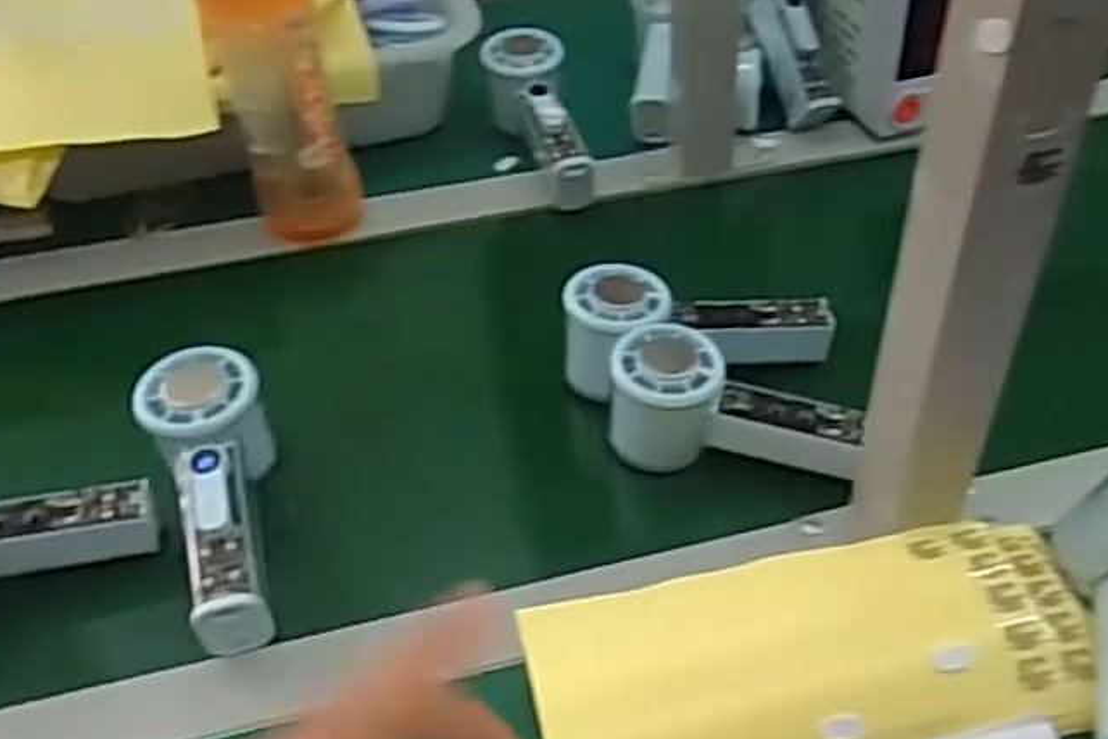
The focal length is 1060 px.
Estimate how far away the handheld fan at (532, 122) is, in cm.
74.9
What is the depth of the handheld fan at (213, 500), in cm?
52.0
